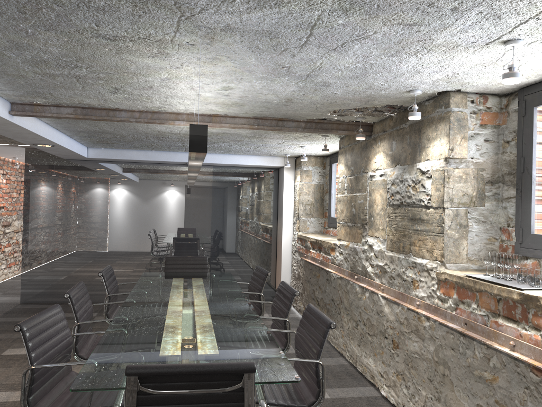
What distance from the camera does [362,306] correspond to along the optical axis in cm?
405

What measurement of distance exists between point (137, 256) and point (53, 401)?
178 inches

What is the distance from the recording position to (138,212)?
22.2 ft

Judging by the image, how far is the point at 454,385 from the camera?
2.68m

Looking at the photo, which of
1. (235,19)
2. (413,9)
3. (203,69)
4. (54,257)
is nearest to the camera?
(413,9)

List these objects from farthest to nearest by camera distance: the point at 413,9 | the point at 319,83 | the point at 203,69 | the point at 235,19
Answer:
the point at 319,83 > the point at 203,69 > the point at 235,19 > the point at 413,9

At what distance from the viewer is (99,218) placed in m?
6.68

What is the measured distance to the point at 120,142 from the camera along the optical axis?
5705 mm

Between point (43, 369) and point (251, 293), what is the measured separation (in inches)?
81.4

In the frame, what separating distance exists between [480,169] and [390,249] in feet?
3.17

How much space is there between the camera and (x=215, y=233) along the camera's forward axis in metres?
6.95

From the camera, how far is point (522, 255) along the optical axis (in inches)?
105

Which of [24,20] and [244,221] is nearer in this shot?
[24,20]

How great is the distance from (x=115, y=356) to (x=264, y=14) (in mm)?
1632

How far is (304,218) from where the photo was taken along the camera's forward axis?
21.2 ft

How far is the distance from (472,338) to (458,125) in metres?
1.22

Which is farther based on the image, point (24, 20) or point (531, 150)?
point (531, 150)

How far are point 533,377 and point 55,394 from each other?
7.50 ft

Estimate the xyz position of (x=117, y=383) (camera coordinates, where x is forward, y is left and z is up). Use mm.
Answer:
(1843, 602, -708)

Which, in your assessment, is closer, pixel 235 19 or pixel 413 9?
pixel 413 9

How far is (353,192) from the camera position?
4.37 m

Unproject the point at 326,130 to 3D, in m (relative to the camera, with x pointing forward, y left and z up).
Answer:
(3.93, -0.47, 0.61)

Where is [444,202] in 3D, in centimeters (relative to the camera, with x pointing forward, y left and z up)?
(282, -105, 1)
